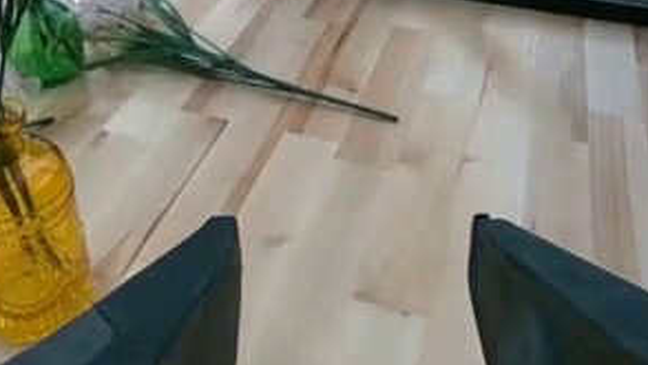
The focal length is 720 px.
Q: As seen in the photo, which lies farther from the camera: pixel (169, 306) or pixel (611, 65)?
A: Pixel (611, 65)
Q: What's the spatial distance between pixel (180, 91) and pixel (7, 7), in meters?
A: 0.310 metres
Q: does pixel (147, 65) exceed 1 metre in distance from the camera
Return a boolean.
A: False
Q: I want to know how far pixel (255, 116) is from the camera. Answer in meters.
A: 0.554 metres
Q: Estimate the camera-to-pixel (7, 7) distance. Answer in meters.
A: 0.268 metres
